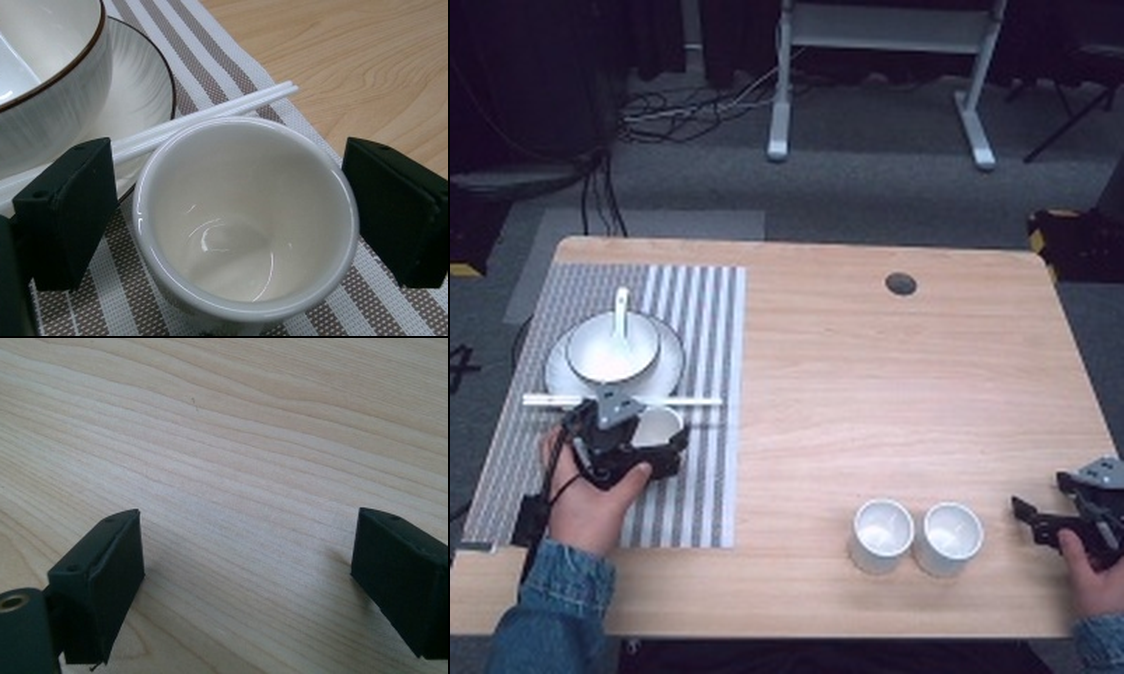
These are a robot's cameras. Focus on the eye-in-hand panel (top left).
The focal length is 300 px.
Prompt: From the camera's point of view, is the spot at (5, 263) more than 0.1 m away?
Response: no

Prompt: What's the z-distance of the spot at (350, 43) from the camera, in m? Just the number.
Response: 0.254

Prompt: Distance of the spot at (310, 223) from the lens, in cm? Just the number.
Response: 9.9

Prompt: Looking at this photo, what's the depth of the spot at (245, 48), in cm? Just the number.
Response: 23.9

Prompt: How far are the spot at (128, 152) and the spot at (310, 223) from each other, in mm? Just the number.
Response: 80

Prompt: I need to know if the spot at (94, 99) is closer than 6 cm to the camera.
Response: no

